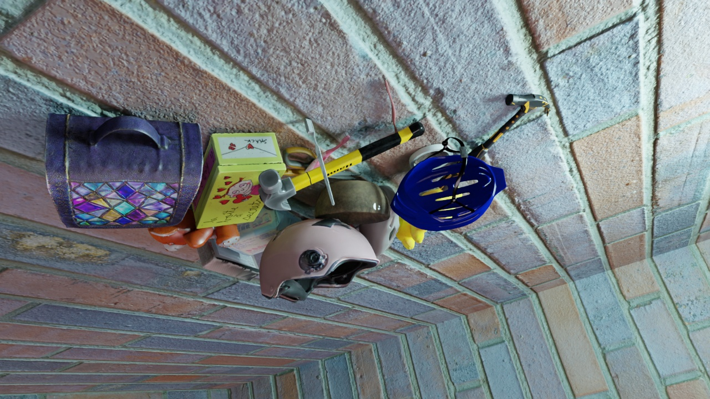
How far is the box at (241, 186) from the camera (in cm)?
93.2
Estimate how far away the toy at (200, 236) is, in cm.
103.6
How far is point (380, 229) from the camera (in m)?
1.194
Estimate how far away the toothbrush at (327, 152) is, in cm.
96.2
